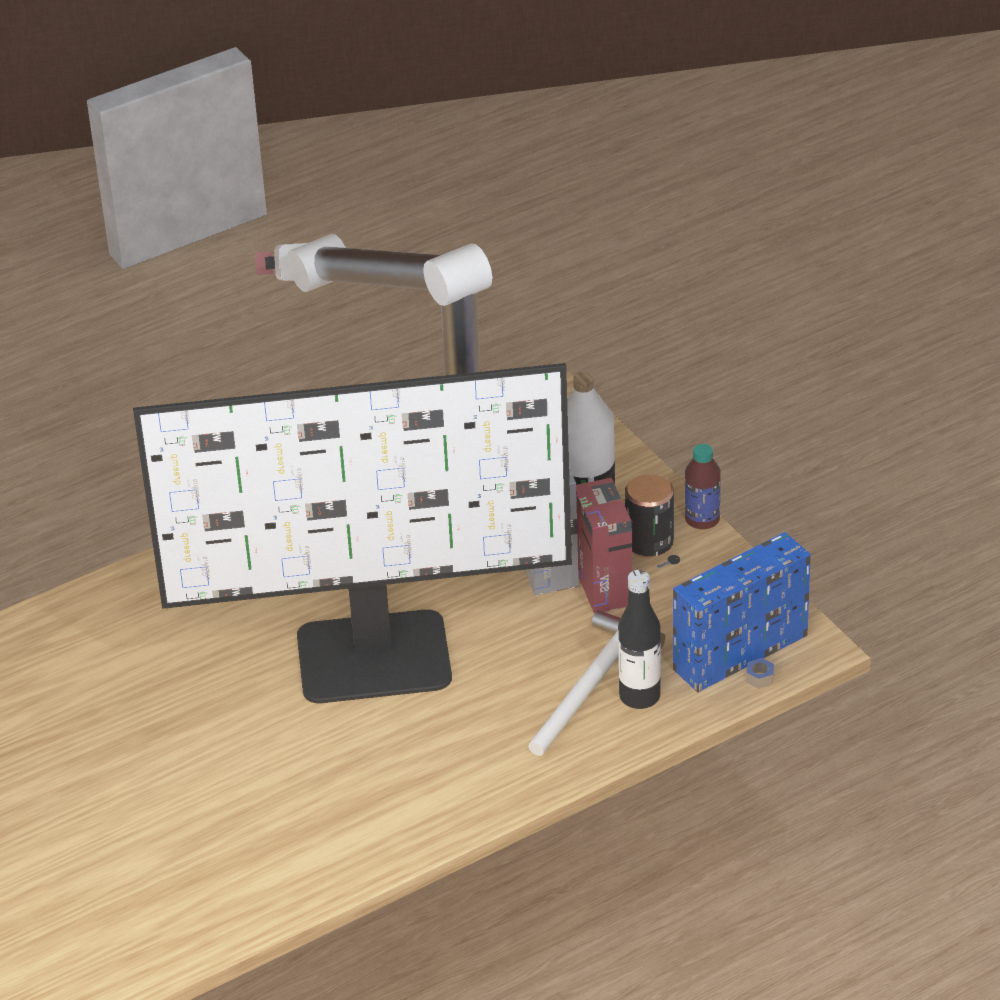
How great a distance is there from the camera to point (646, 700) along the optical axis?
4.47m

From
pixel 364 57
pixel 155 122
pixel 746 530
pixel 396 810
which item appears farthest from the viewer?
pixel 364 57

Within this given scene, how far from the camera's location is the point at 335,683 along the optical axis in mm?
4533

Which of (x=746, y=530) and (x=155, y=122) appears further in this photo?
(x=155, y=122)

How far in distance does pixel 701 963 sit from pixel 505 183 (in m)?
2.25

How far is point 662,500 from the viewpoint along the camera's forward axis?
4.66m

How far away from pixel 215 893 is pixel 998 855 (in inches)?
62.18

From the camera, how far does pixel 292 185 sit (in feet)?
22.28

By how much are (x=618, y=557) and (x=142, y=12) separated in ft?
8.60

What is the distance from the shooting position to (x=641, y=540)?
15.445 ft

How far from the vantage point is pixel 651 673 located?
4445 millimetres

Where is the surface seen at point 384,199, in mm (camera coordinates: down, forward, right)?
(-654, 6739, -251)

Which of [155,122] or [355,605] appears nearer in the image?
[355,605]

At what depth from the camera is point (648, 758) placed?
14.465 ft

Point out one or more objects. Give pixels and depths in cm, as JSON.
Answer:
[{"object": "monitor", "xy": [359, 507], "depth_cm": 438.6}]

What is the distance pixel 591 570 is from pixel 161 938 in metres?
0.87

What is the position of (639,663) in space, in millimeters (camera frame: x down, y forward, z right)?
(234, 4425, 199)

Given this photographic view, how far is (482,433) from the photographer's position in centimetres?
432.4
